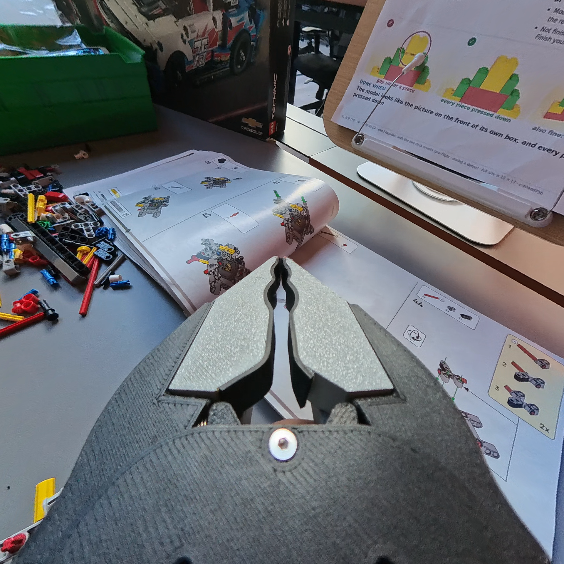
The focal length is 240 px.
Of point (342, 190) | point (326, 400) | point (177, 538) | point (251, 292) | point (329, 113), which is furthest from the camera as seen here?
point (342, 190)

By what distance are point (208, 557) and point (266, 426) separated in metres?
0.021

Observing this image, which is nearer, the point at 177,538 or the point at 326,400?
the point at 177,538

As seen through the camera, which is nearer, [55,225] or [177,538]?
[177,538]

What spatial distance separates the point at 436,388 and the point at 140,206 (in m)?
0.307

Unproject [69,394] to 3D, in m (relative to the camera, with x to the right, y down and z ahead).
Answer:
(-0.146, 0.077, 0.163)

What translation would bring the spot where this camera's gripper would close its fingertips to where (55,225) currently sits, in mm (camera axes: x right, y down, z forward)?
(-228, -43, 86)

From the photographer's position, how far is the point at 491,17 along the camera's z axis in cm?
21.8

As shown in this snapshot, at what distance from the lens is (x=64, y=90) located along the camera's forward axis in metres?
0.319

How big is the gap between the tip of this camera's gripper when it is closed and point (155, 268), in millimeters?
105

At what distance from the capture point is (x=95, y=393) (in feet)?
0.541

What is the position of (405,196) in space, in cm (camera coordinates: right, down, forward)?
(18.1, -12.5, 34.7)

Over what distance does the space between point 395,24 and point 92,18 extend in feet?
1.769

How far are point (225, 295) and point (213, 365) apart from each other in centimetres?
3.5

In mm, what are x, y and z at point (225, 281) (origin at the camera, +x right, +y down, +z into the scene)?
(-46, 0, 192)

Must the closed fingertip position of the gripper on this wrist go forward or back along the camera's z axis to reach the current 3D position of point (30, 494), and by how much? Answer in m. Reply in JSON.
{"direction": "back", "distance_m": 0.021}

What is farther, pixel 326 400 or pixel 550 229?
pixel 550 229

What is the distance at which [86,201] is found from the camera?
0.275 meters

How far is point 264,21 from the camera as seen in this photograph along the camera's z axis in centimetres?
31.4

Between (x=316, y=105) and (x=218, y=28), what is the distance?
233.3cm

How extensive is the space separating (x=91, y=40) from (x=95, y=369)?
0.606 metres

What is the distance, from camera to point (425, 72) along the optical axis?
0.820 feet

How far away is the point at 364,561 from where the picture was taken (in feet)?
0.120

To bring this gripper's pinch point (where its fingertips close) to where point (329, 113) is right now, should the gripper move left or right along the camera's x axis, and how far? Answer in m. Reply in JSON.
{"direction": "right", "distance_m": 0.062}

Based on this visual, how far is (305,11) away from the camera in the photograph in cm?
158.1

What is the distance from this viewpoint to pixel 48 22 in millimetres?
395

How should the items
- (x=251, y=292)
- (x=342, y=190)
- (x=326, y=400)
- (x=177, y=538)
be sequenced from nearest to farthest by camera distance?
(x=177, y=538) < (x=326, y=400) < (x=251, y=292) < (x=342, y=190)
